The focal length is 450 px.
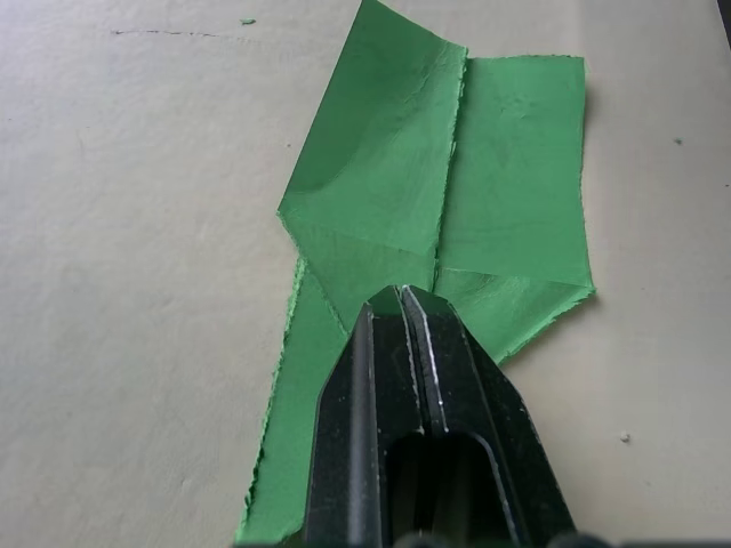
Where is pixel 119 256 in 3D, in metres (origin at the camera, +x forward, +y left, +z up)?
(0.110, 0.061, 0.004)

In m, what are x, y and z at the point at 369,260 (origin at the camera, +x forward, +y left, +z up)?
(0.109, -0.001, 0.003)

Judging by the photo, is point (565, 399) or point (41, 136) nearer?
point (565, 399)

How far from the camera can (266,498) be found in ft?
0.29

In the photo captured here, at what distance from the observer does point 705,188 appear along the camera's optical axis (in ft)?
0.39

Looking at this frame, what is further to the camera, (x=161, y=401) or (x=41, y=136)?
(x=41, y=136)

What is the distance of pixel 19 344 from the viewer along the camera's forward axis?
9.9 centimetres

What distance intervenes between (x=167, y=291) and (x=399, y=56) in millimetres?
98

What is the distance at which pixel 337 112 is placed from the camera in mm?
132

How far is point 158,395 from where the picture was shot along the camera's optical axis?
0.316ft

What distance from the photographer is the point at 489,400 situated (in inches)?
2.49

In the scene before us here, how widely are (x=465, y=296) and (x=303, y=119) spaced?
70 mm

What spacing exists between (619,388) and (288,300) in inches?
3.04

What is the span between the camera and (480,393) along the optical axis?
6.4 centimetres

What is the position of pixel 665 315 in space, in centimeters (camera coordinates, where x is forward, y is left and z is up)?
(10.5, -7.1, -1.0)

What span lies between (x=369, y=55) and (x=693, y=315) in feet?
0.37

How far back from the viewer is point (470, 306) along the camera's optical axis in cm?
10.5

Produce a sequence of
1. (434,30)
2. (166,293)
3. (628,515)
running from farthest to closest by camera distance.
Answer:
(434,30)
(166,293)
(628,515)

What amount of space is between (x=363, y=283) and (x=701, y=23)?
0.15m

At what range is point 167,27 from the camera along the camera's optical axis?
0.15 metres

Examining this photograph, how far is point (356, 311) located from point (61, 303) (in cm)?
6.9

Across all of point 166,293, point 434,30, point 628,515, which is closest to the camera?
point 628,515

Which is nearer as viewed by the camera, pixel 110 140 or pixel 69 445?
pixel 69 445
